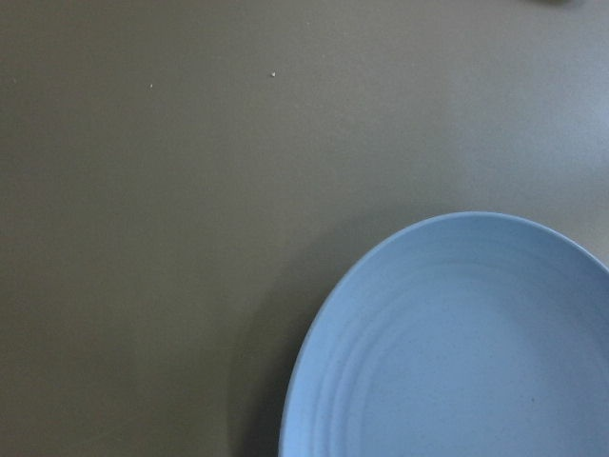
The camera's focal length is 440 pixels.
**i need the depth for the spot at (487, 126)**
approximately 28.6 cm

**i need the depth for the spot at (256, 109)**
approximately 24.0 cm

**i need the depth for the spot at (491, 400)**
approximately 22.7 cm

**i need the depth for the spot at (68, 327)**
approximately 18.5 cm

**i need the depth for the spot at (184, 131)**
approximately 22.4 cm

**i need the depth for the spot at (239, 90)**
approximately 24.0 cm

